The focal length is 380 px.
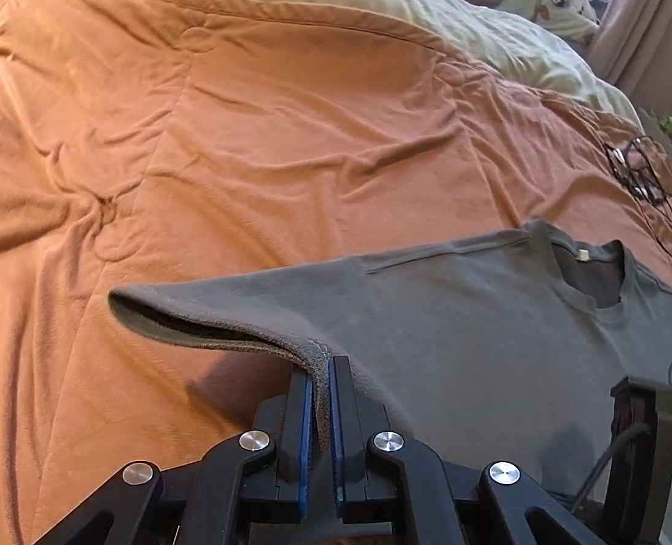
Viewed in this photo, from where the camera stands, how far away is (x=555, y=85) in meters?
0.624

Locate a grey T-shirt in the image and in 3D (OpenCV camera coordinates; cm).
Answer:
(485, 335), at (12.8, 5.3, 29.9)

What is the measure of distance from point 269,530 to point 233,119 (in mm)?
402

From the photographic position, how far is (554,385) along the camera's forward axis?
28.3cm

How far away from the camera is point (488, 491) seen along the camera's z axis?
0.060 meters

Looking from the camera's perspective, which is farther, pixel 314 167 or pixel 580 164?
pixel 580 164

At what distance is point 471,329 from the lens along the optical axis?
0.299m

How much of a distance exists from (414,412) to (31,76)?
0.550 meters

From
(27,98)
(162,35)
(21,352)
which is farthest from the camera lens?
(162,35)

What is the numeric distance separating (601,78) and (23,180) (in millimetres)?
1735

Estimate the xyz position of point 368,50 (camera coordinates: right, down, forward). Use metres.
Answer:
(0.053, -0.335, 0.494)

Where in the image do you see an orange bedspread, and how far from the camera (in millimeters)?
[193, 140], 363 millimeters

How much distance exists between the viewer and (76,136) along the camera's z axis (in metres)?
0.319

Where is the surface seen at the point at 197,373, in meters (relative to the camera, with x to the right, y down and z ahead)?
(-0.091, 0.068, 0.232)

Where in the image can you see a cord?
(644,170)

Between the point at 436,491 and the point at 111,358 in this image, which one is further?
the point at 111,358

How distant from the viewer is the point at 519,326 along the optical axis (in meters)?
0.311

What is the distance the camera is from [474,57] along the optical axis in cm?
57.2

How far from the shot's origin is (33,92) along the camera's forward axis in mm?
298

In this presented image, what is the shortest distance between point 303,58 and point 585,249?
463 millimetres
